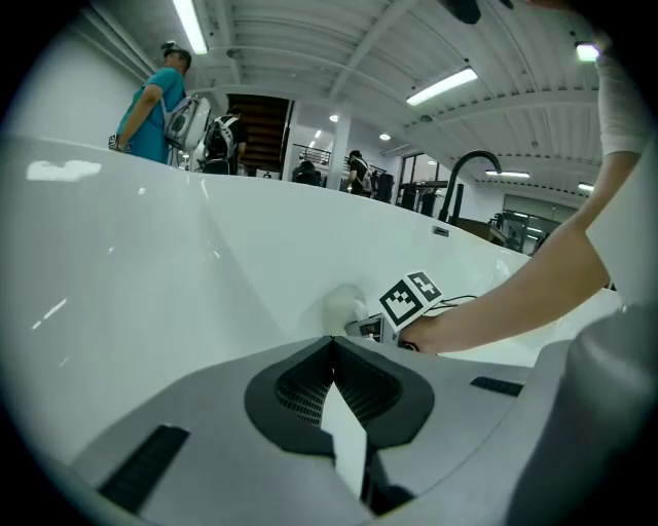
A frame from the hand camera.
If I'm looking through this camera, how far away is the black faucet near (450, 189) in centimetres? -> The black faucet near (450, 189) sits about 47.3 cm away.
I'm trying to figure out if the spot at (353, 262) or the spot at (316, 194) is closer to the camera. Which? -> The spot at (316, 194) is closer to the camera.
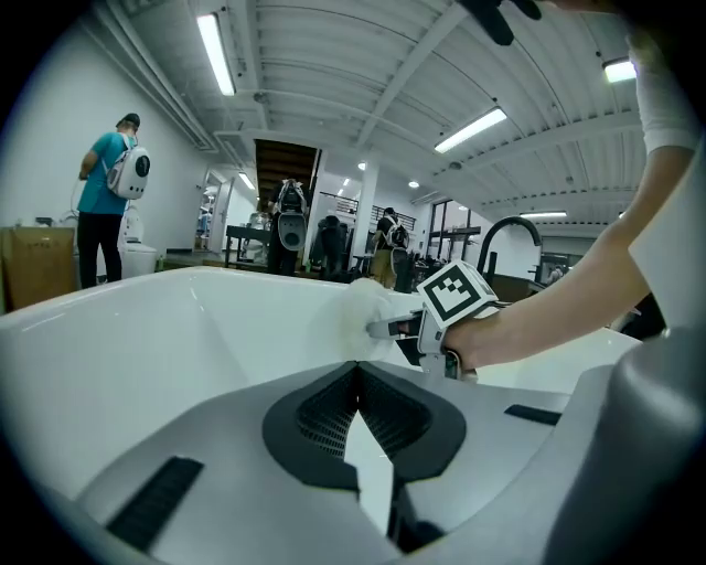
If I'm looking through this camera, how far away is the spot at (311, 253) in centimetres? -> The spot at (311, 253) sits about 294.6 cm away.
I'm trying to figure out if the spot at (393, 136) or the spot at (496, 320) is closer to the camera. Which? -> The spot at (496, 320) is closer to the camera.
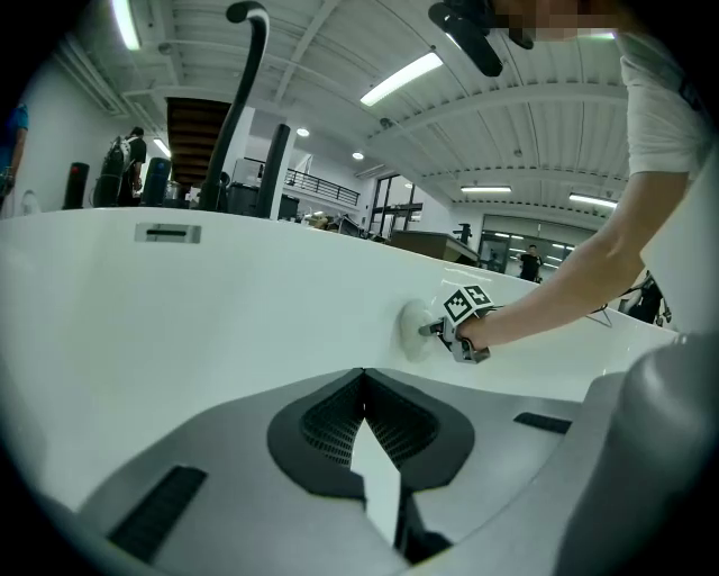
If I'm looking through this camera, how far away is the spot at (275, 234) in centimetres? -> The spot at (275, 234) sits about 25.8 cm away.
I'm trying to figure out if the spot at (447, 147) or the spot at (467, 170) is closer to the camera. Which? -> The spot at (447, 147) is closer to the camera.
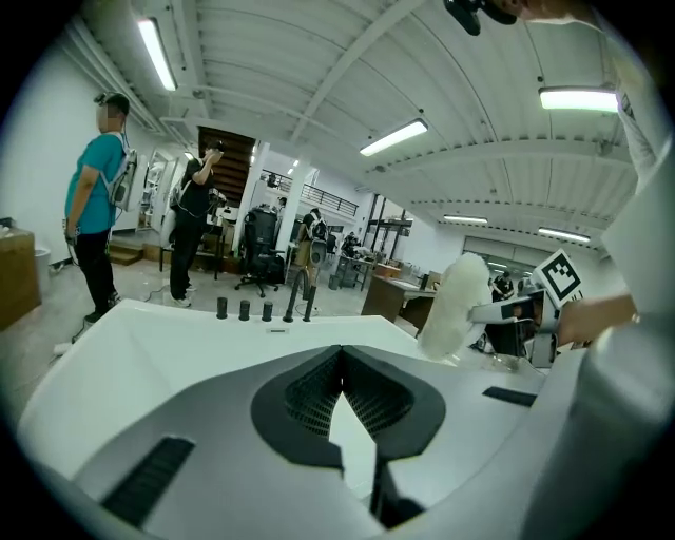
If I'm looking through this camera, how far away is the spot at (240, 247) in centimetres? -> The spot at (240, 247) sits about 278.9 cm away.
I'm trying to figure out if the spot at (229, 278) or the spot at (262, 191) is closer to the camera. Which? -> The spot at (229, 278) is closer to the camera.
